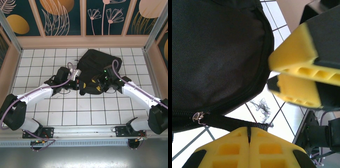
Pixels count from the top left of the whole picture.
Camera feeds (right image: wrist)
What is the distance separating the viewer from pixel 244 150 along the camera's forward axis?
64mm

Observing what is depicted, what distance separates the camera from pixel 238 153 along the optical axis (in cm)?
6.7

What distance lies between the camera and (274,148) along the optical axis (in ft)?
0.240

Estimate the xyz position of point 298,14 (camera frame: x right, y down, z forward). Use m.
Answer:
(0.174, -0.288, 0.584)

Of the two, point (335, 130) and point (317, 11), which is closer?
point (317, 11)

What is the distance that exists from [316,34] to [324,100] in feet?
0.280

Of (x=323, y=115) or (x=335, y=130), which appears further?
(x=323, y=115)

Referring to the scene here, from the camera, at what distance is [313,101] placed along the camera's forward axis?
0.514 feet

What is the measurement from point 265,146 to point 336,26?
94 mm

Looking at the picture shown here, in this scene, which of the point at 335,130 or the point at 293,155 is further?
the point at 335,130

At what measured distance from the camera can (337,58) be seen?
0.300 ft

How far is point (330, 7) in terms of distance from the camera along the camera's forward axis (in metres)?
0.155

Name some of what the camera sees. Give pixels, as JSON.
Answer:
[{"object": "black zip pull strap", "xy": [233, 122]}, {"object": "metal zip slider", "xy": [198, 116]}]

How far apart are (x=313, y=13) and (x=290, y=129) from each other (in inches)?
12.65

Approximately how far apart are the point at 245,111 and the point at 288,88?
0.499ft

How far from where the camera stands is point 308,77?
112mm

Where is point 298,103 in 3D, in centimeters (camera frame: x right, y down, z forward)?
(5.1, 2.3, 17.0)

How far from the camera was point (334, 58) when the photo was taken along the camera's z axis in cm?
9.1
